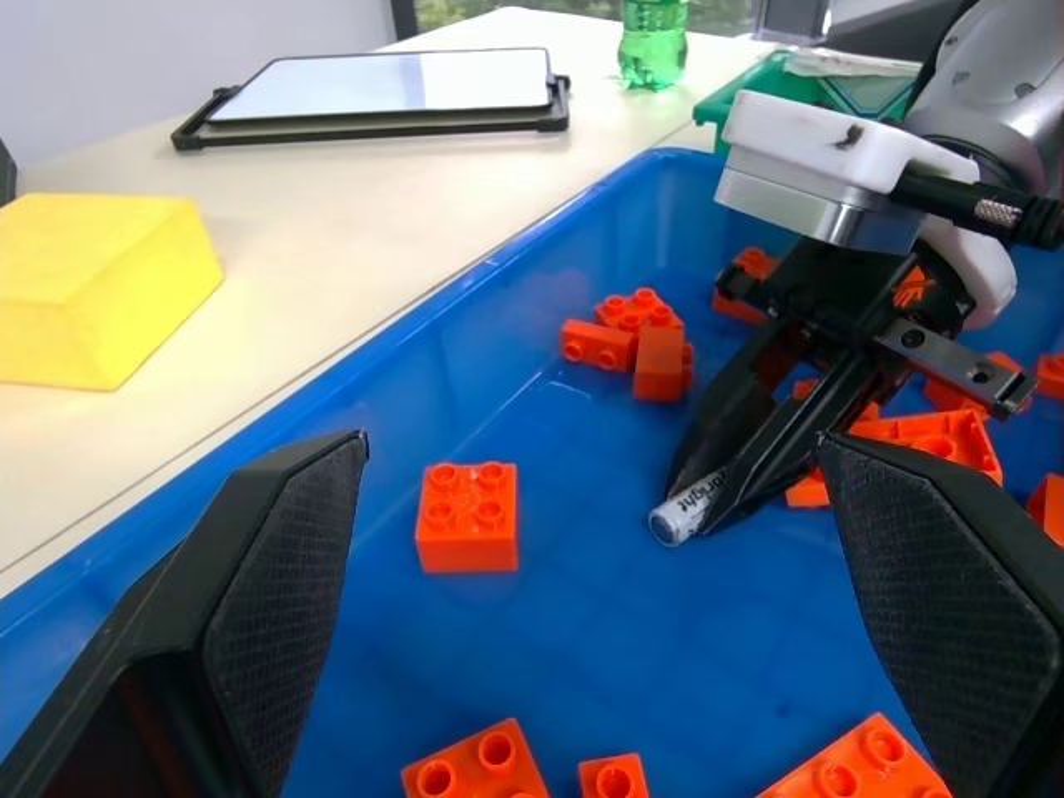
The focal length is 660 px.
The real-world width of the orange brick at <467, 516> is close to 3.0 cm.
